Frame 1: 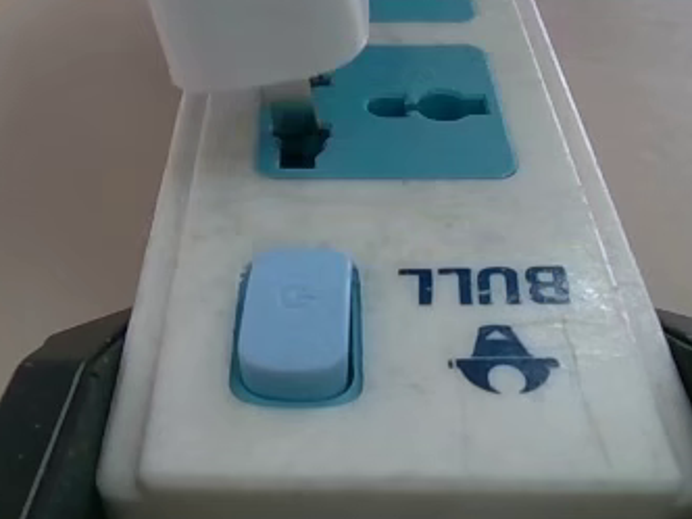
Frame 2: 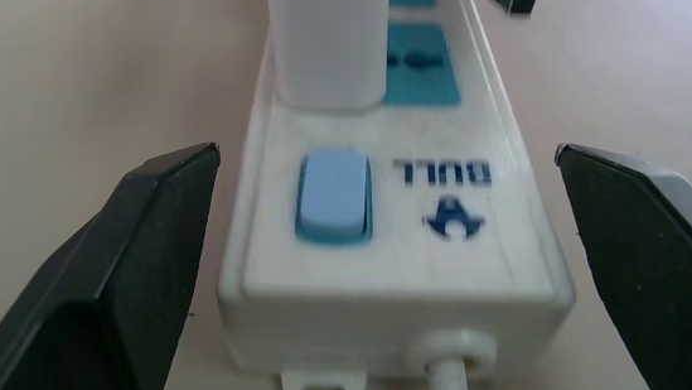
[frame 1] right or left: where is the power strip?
right
